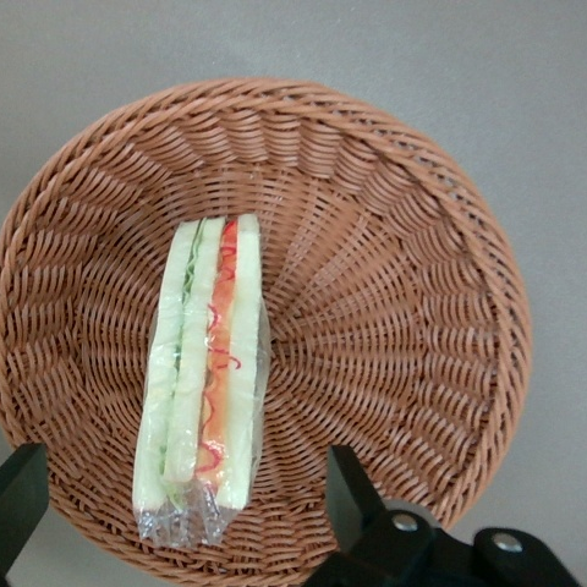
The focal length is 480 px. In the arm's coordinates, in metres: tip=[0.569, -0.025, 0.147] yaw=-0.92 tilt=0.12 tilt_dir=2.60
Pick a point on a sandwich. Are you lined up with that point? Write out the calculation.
Sandwich: at (203, 372)
Going straight down, the gripper lands at: (207, 401)
Gap right in the picture ≈ -0.003 m
Gap up in the picture ≈ 0.009 m
Picture right, in the arm's axes = (cos(yaw), sin(yaw)) = (cos(-0.92), sin(-0.92)) = (0.606, -0.796)
Picture up, in the arm's axes = (-sin(yaw), cos(yaw)) = (0.796, 0.606)
Move = gap right × picture right + gap up × picture up = -0.003 × (0.606, -0.796) + 0.009 × (0.796, 0.606) = (0.005, 0.008) m
Goal = tip + move = (0.569, -0.025) + (0.005, 0.008) = (0.574, -0.017) m
Length of the move = √(0.005² + 0.008²) = 0.009 m
Lined up (within 0.02 m)? 0.009 < 0.02, so yes
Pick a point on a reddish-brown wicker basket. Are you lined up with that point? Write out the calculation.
Reddish-brown wicker basket: at (70, 256)
Going straight down, the gripper lands at: (207, 401)
Gap right in the picture ≈ -0.093 m
Gap up in the picture ≈ 0.052 m
Picture right, in the arm's axes = (cos(yaw), sin(yaw)) = (cos(-0.92), sin(-0.92)) = (0.606, -0.796)
Picture up, in the arm's axes = (-sin(yaw), cos(yaw)) = (0.796, 0.606)
Move = gap right × picture right + gap up × picture up = -0.093 × (0.606, -0.796) + 0.052 × (0.796, 0.606) = (-0.015, 0.106) m
Goal = tip + move = (0.569, -0.025) + (-0.015, 0.106) = (0.554, 0.081) m
Length of the move = √((-0.015)² + 0.106²) = 0.107 m
Lined up (within 0.02 m)? 0.107 ≥ 0.02, so no
